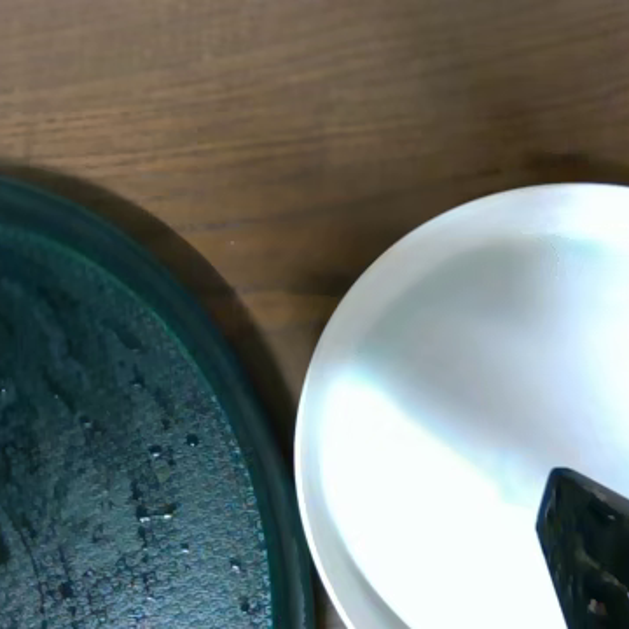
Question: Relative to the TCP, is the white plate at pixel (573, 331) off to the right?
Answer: Yes

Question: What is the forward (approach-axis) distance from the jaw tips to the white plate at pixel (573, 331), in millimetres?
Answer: About 117 mm

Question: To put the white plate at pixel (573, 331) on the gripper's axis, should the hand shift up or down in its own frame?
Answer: Down

